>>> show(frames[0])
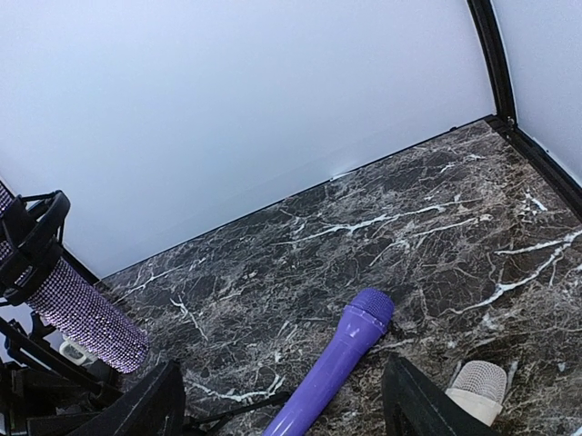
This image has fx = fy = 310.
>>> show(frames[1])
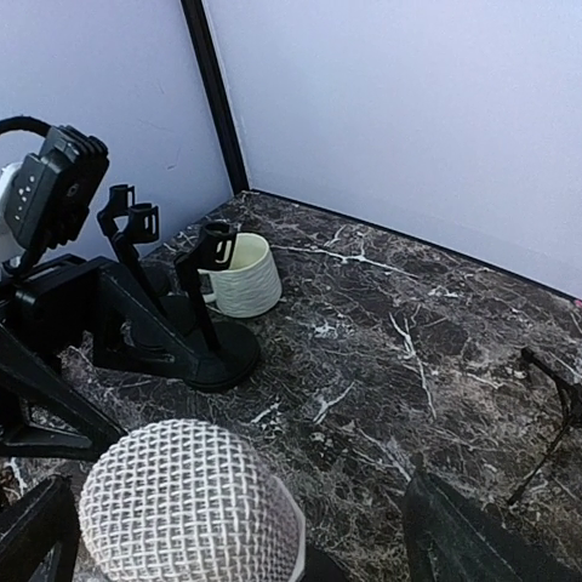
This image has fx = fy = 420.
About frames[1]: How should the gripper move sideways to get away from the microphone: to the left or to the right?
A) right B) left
A
